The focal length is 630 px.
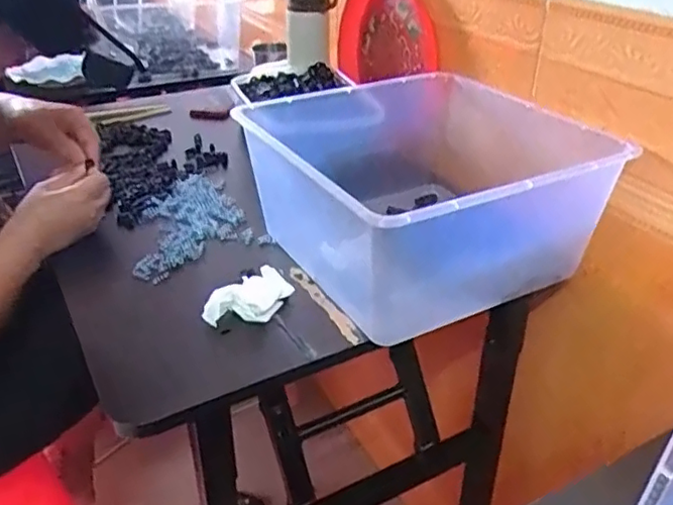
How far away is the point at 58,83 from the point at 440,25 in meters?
0.686

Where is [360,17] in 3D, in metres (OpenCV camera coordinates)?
(0.034, -0.330, 0.888)

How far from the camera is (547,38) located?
63.7 centimetres

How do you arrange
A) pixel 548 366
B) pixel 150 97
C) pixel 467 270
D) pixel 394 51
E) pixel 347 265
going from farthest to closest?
1. pixel 150 97
2. pixel 394 51
3. pixel 548 366
4. pixel 347 265
5. pixel 467 270

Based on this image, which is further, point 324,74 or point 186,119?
point 186,119

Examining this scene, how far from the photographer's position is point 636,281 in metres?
0.702

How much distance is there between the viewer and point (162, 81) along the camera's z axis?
1.121m

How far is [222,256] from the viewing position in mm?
681

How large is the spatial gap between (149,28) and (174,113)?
0.373m

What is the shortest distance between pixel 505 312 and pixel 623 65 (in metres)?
0.272

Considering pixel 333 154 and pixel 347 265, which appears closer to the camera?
pixel 347 265

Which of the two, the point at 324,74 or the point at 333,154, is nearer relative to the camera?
the point at 333,154

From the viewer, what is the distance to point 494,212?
50.8cm

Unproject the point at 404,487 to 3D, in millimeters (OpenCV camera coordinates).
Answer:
(77, 268, 724)

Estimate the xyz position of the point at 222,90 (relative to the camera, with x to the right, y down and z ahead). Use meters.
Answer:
(-0.198, -0.281, 1.096)

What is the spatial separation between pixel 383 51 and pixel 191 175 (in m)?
0.326

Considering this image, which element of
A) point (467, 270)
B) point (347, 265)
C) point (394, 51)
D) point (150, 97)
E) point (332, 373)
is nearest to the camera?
point (467, 270)

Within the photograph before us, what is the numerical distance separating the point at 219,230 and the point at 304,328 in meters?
0.185

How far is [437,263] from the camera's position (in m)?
0.522

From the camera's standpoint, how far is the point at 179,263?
2.175ft

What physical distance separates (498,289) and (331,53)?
1.683ft

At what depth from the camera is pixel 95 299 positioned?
712 millimetres

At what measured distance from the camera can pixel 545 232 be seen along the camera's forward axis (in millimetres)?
567
